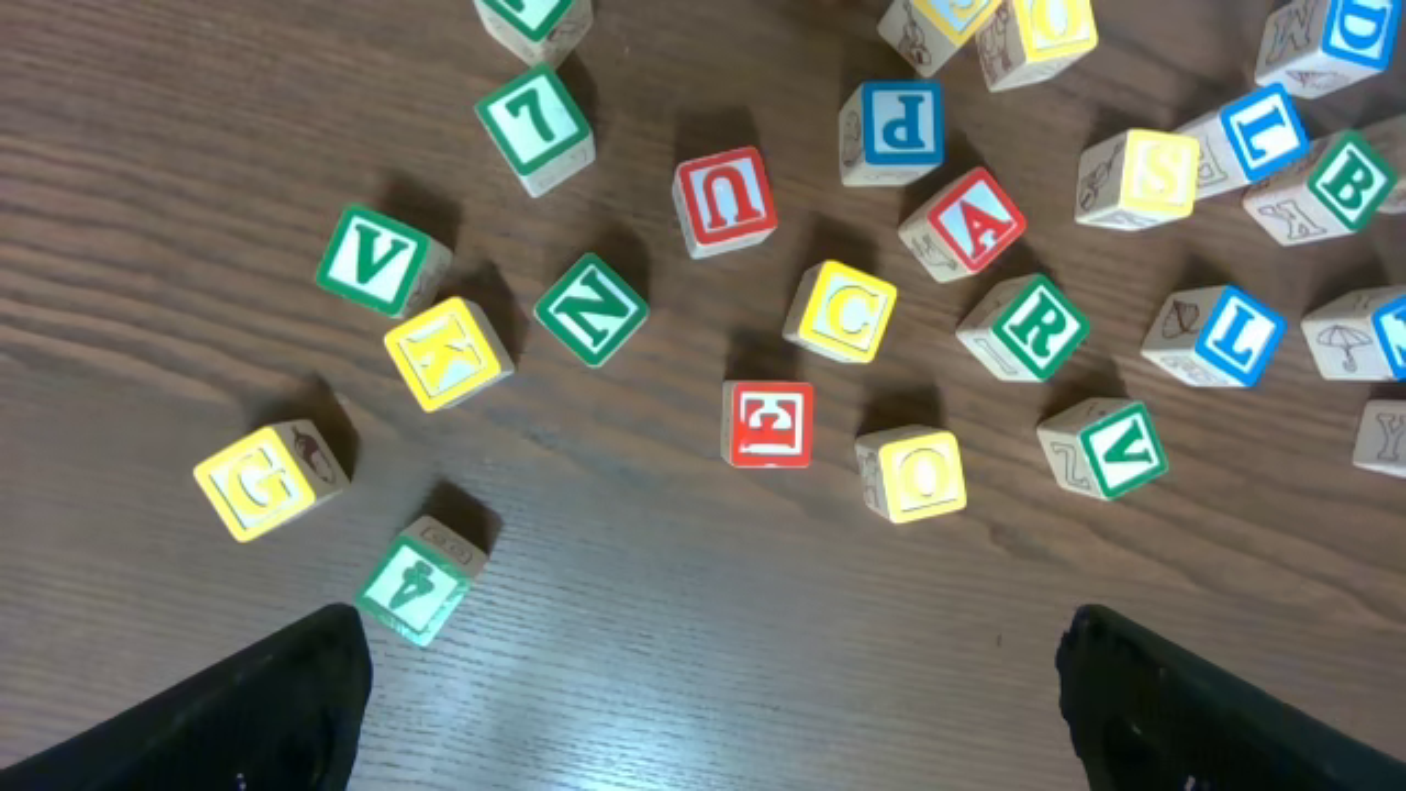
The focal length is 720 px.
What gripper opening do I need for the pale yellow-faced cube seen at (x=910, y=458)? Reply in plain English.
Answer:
From the image, the width of the pale yellow-faced cube seen at (x=910, y=458) is estimated at 3.6 cm.
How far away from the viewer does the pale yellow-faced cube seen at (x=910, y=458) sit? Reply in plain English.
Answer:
In camera coordinates, the pale yellow-faced cube seen at (x=910, y=458) has a depth of 26.2 cm.
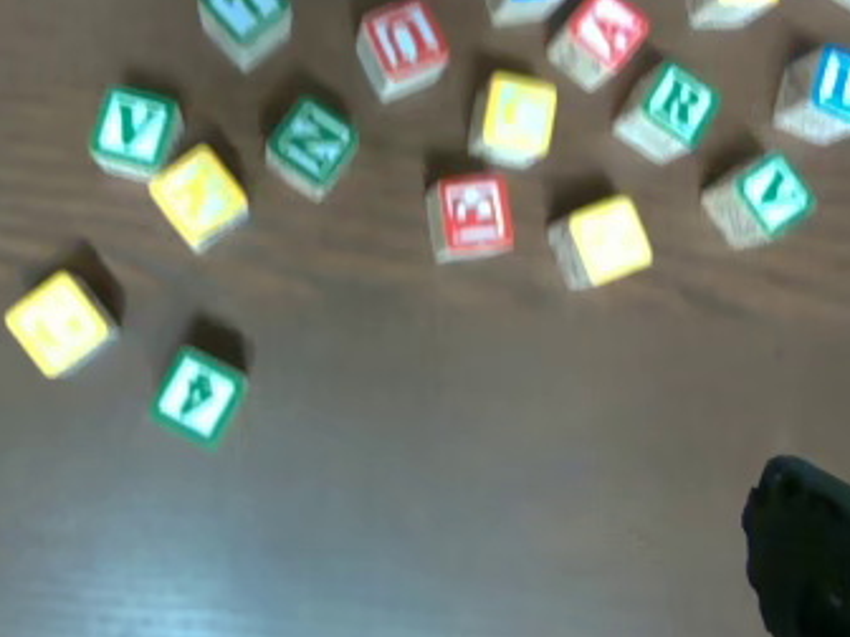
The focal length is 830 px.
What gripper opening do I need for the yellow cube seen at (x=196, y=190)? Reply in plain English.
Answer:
From the image, the width of the yellow cube seen at (x=196, y=190) is estimated at 3.1 cm.
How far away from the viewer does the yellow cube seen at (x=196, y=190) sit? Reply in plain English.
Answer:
In camera coordinates, the yellow cube seen at (x=196, y=190) has a depth of 33.8 cm.
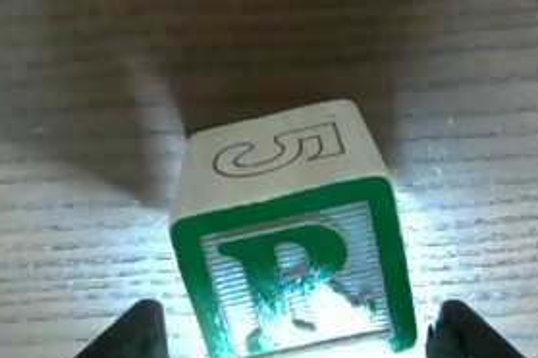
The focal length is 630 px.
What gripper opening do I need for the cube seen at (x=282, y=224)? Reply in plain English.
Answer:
From the image, the width of the cube seen at (x=282, y=224) is estimated at 3.0 cm.
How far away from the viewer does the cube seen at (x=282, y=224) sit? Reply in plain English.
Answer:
In camera coordinates, the cube seen at (x=282, y=224) has a depth of 8.2 cm.
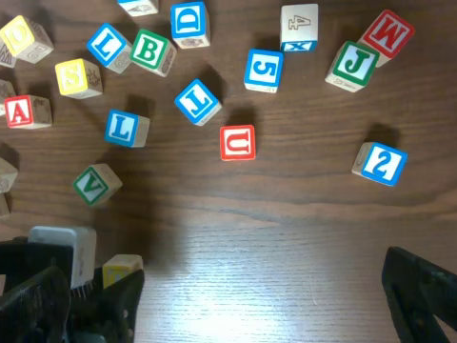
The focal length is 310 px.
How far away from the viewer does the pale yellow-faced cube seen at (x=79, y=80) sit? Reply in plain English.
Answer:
In camera coordinates, the pale yellow-faced cube seen at (x=79, y=80) has a depth of 29.4 cm.
